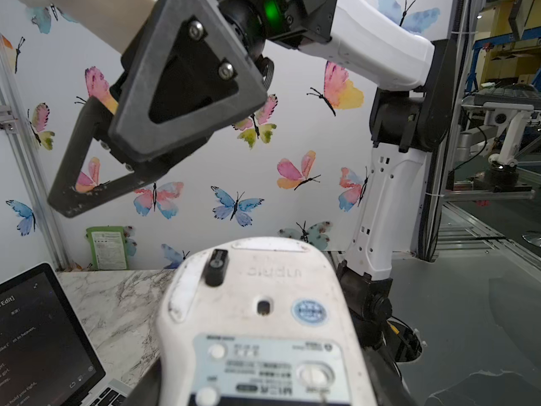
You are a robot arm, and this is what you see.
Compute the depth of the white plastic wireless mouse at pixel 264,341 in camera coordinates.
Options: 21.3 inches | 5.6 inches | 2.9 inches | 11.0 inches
2.9 inches
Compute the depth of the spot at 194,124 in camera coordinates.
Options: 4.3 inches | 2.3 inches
4.3 inches
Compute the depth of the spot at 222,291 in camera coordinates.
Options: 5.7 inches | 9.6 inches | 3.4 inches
3.4 inches
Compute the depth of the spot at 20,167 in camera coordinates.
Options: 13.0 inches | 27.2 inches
27.2 inches
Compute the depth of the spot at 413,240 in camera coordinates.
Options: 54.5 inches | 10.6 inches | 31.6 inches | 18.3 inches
31.6 inches
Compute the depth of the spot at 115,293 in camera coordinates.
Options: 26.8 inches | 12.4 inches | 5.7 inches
26.8 inches
